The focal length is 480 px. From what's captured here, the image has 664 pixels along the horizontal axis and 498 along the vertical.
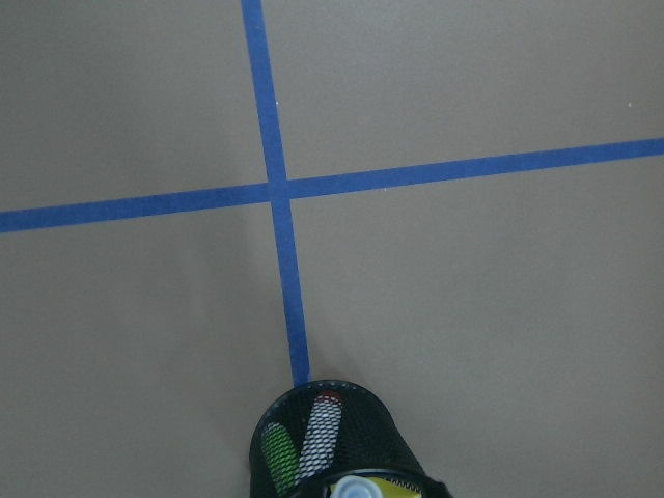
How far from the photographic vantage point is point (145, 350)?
9.74 inches

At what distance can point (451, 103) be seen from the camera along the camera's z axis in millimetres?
261

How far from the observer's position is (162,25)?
0.773ft

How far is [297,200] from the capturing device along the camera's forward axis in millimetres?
253

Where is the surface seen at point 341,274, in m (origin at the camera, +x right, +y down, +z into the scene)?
(0.005, 0.015, 0.260)

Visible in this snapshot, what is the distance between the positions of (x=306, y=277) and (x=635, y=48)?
23.0 centimetres

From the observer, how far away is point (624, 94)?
0.905 ft

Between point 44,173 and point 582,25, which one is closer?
point 44,173

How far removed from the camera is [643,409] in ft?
0.971

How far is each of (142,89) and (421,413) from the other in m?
0.229

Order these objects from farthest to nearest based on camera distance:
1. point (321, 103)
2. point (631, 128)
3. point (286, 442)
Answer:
point (631, 128)
point (321, 103)
point (286, 442)

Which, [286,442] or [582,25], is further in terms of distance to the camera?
[582,25]

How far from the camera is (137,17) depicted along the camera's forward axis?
0.234 m

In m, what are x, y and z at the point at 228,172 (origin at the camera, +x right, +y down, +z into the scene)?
(-0.053, -0.038, 0.246)

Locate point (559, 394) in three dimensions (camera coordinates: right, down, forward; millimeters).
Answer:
(136, 88, 286)

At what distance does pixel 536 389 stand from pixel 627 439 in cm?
7.2

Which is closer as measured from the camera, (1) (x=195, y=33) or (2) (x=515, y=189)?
(1) (x=195, y=33)

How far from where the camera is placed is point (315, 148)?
0.827ft

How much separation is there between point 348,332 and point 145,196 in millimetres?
128

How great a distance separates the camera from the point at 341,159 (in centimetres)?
25.5

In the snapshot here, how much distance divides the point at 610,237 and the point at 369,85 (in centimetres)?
16.7

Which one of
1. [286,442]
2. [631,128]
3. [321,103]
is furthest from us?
[631,128]

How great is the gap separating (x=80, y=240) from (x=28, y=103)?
70 mm
